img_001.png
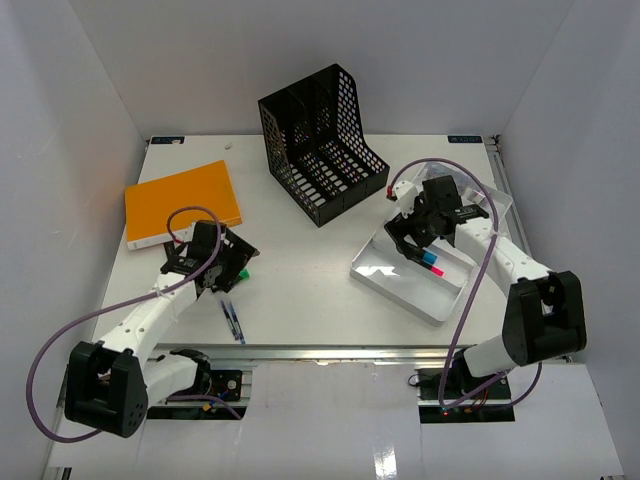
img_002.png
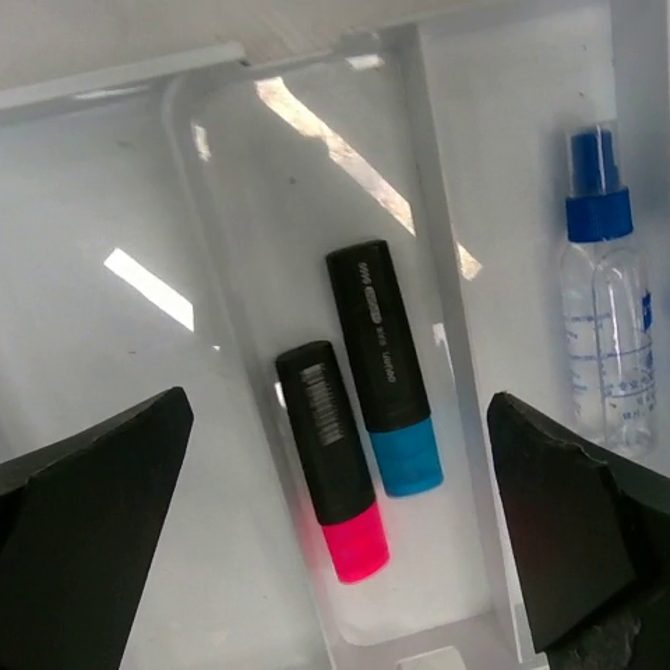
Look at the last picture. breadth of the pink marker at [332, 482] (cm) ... 2.5
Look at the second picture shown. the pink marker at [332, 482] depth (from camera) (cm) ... 21.8
